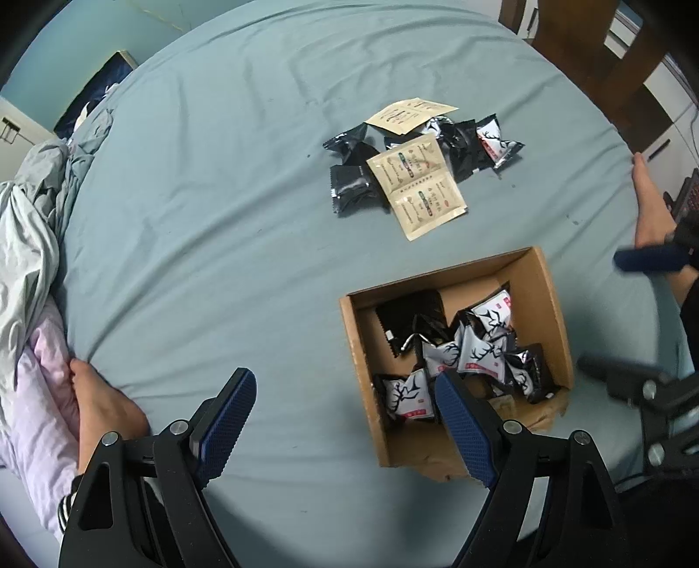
Prompt: Is it the case that the spot at pixel [310, 247] is closer to the camera than the cardboard box at [555, 315]? True or false?
Response: False

Prompt: distance from camera to the blue-grey sheet at [209, 209]?
Response: Somewhere near 28.3 cm.

Prompt: Which is nearer to us in this shot, the spot at pixel [435, 418] or the spot at pixel [348, 183]?
Response: The spot at pixel [435, 418], by the look of it.

Prompt: From where this photo was taken, how far away is the spot at pixel [181, 439]?
Response: 6.2 cm or so.

Prompt: Can you tell how far the spot at pixel [407, 106] is from the camera?
Response: Around 26.7 cm.

Prompt: Tell me the distance from the camera to the spot at pixel [554, 154].
Response: The spot at pixel [554, 154] sits about 25.3 cm away.

Prompt: Guess how far the spot at pixel [392, 211] is from the lens.
Response: 26.4 cm from the camera.

Prompt: Could you work out the distance between the cardboard box at [555, 315] and the blue-grey sheet at [209, 209]?
Response: Estimated: 37.2 cm.

